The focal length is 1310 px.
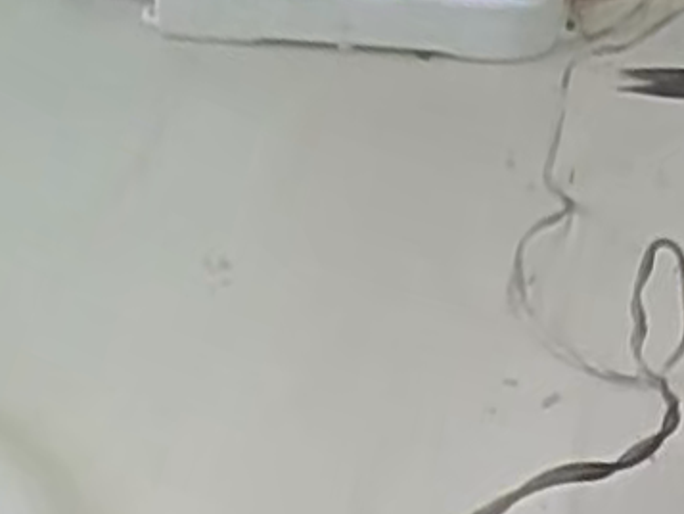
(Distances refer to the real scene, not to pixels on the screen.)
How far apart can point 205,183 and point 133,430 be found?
0.436ft

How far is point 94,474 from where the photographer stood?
383 millimetres

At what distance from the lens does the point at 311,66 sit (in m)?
0.593

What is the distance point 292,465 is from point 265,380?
0.123ft

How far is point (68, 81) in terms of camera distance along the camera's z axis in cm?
57.1

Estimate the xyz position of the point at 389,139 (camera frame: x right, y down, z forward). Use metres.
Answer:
(0.020, -0.048, 0.533)

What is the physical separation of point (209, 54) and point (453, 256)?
183mm

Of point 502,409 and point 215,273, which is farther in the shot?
point 215,273

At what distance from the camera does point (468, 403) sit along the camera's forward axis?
1.336 feet

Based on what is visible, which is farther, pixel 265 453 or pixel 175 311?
pixel 175 311

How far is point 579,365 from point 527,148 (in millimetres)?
130

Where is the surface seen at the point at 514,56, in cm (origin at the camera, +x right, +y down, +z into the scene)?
(7.8, -9.1, 59.1)

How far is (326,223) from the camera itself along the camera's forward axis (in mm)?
488

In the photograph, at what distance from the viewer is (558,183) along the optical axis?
1.648 feet

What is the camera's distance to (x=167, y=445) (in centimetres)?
39.6

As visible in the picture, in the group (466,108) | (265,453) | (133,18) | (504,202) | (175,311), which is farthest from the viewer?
(133,18)

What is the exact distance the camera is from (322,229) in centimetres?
48.5

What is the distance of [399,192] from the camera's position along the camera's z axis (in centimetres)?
50.1

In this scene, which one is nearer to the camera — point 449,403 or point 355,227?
point 449,403

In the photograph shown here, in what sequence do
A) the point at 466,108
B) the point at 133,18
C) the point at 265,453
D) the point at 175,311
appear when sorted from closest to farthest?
the point at 265,453 < the point at 175,311 < the point at 466,108 < the point at 133,18

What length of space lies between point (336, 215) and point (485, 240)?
0.056 m

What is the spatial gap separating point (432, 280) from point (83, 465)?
0.140 metres

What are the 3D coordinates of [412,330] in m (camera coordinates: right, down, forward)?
(0.024, 0.025, 0.442)
